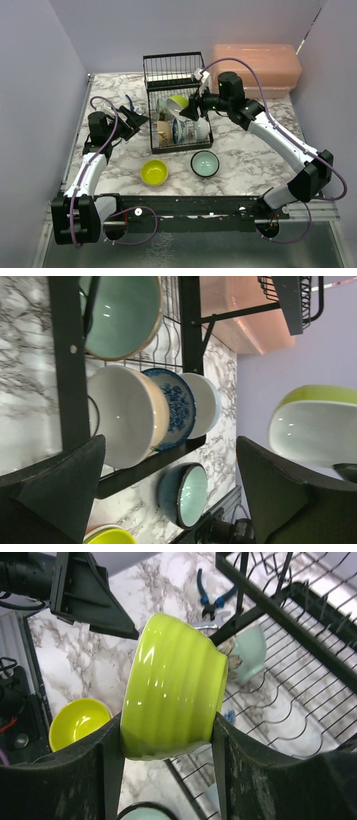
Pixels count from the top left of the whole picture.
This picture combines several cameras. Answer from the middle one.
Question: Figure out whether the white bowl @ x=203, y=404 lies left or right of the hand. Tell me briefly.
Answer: For the white bowl @ x=203, y=404, it's right.

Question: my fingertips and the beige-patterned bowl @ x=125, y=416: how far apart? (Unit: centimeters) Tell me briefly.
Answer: Something like 14.2 cm.

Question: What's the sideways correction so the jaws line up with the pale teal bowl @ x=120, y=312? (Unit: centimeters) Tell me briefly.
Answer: I'd say 6.7 cm to the left.

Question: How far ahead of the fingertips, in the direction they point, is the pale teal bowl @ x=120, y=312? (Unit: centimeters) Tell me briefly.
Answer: 18.4 cm forward.

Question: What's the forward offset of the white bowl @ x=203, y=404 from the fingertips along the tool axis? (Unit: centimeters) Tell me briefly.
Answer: 17.1 cm along the approach axis.

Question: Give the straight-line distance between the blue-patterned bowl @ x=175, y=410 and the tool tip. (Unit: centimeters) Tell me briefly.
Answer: Distance is 19.5 cm.

